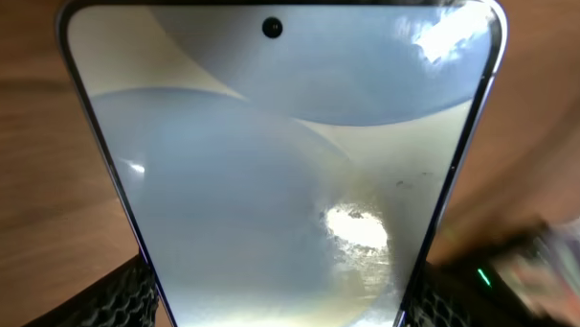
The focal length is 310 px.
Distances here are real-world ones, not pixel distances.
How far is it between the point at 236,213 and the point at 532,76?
0.262 m

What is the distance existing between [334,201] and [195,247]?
36 millimetres

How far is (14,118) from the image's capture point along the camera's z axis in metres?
0.126

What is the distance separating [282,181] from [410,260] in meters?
0.039

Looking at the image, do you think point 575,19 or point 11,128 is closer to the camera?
point 11,128

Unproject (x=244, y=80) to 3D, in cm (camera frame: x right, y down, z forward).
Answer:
(-0.8, -1.5, 5.8)

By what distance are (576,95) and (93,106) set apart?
36.1 centimetres

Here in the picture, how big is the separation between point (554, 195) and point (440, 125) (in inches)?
19.57

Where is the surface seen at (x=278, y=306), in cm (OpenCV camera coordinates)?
(-0.3, 4.0, 8.7)

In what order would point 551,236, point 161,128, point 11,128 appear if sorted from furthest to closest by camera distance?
point 551,236, point 11,128, point 161,128

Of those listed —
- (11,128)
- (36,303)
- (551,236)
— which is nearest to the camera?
(11,128)

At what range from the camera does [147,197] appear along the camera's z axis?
0.069 m

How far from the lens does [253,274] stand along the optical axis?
0.081 meters

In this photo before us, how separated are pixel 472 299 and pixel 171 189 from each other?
0.228 ft

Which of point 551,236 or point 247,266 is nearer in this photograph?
point 247,266

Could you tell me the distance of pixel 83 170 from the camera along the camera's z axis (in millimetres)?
152

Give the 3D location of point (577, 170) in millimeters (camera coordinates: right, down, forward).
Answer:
(365, 9, 392)

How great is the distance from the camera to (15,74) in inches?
4.57

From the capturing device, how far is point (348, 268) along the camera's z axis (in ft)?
0.259

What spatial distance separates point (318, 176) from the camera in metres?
0.066

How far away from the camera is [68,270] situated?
19.4cm

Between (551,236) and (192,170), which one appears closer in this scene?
(192,170)

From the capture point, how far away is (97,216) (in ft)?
0.569
